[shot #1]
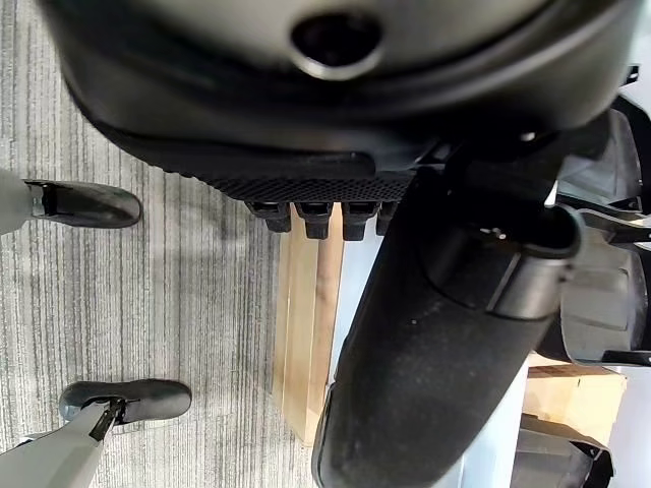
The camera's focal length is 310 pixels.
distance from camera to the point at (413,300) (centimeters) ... 6.8
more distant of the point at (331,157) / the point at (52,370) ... point at (52,370)
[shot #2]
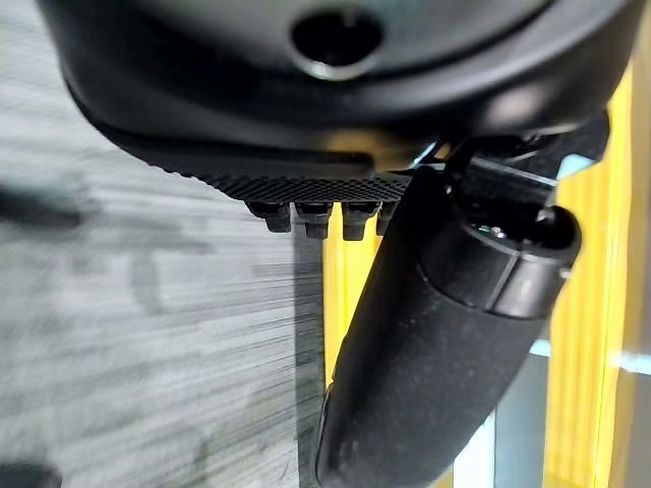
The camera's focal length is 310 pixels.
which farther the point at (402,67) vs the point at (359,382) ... point at (359,382)
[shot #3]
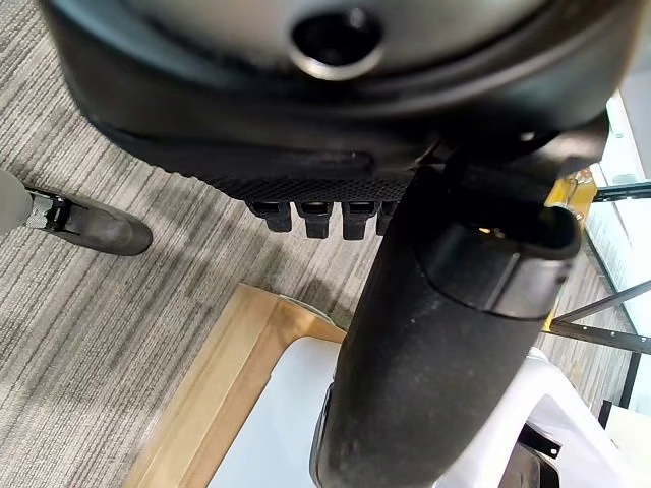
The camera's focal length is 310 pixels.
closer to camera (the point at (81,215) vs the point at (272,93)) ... point at (272,93)
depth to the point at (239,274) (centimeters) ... 53.7
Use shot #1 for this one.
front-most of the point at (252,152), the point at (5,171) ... point at (252,152)
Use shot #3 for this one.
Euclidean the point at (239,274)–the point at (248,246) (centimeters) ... 5.2
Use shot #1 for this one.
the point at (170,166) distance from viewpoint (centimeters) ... 6.6
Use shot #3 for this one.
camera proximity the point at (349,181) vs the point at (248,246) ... point at (349,181)
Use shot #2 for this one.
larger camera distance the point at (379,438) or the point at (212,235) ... point at (212,235)
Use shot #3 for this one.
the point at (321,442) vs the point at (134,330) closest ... point at (321,442)
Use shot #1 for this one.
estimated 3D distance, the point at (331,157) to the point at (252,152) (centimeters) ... 1.6
